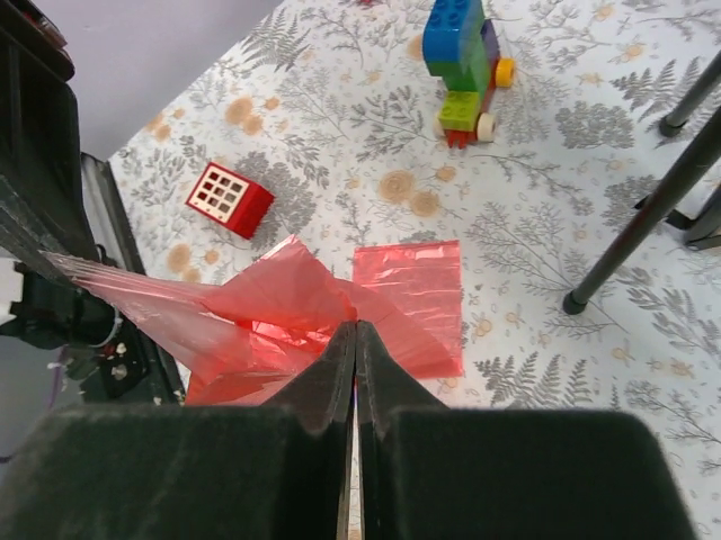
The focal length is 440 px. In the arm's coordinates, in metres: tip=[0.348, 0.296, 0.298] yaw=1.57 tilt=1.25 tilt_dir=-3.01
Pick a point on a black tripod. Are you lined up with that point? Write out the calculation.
Black tripod: pixel (702, 152)
Going straight down, the gripper lands at: (476, 395)
Offset right in the picture ≈ 0.133 m
Offset up in the picture ≈ 0.080 m
Picture right, in the arm's axes = (cos(yaw), sin(yaw)) = (cos(1.57), sin(1.57)) = (0.001, 1.000)
Picture up, in the arm's axes = (-sin(yaw), cos(yaw)) = (-1.000, 0.001)
Move = offset right × picture right + offset up × picture up = 0.133 × (0.001, 1.000) + 0.080 × (-1.000, 0.001) = (-0.080, 0.133) m
Target = tip + move = (0.348, 0.296) + (-0.080, 0.133) = (0.268, 0.429) m
Distance to move = √((-0.080)² + 0.133²) = 0.155 m
Lined up (within 0.02 m)? 0.155 ≥ 0.02, so no
